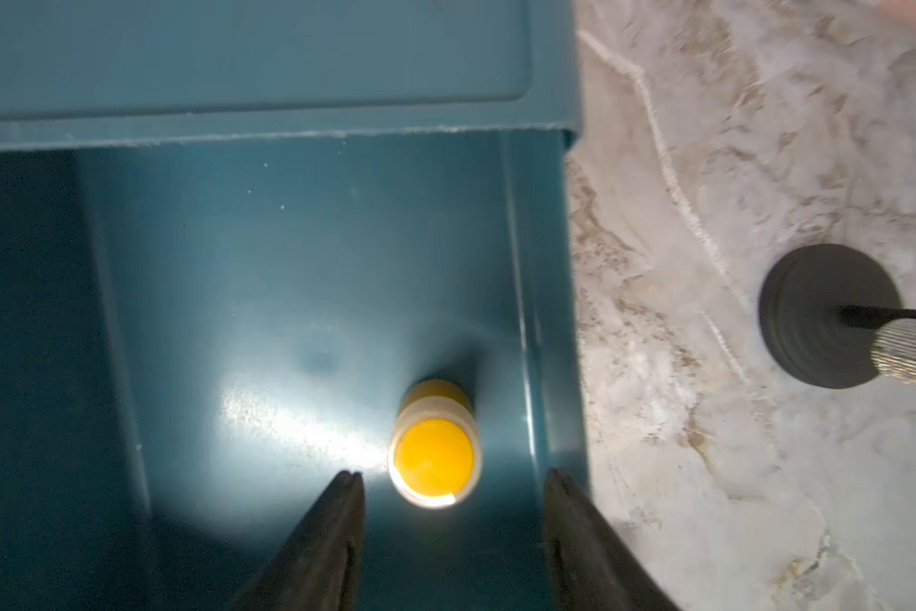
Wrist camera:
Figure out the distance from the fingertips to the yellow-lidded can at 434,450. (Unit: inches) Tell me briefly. From the end effector fingertips to the yellow-lidded can at 434,450 it is 1.4 in.
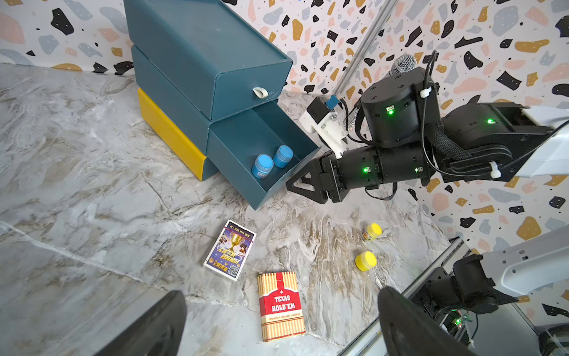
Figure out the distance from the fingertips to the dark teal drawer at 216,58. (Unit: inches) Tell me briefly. From the end effector fingertips to the dark teal drawer at 216,58 it is 11.2 in.
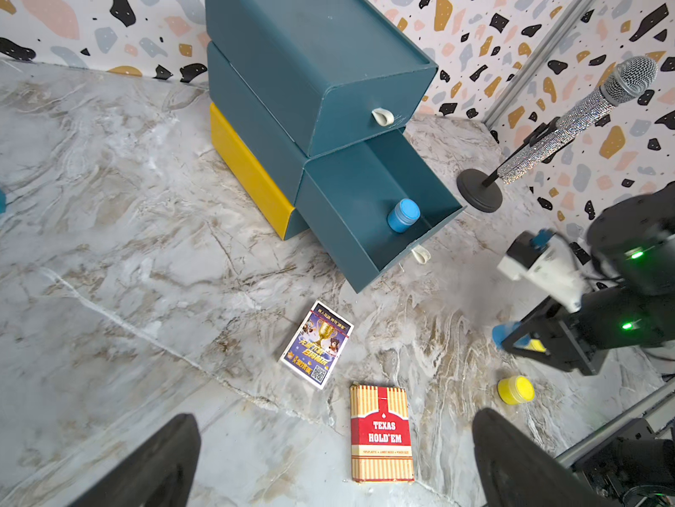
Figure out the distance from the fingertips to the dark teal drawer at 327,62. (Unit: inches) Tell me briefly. From the end effector fingertips to the dark teal drawer at 327,62 it is 10.6 in.
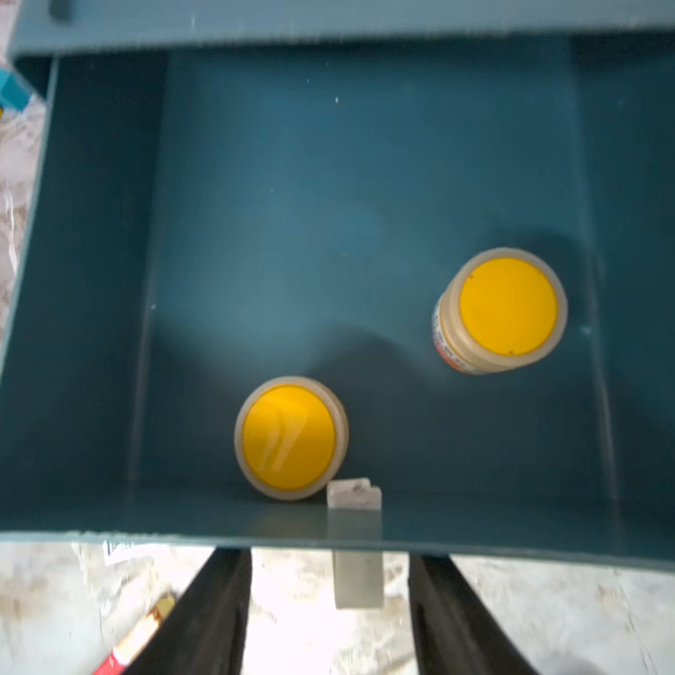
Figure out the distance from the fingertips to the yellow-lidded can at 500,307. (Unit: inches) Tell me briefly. From the end effector fingertips to the yellow-lidded can at 500,307 it is 3.1 in.
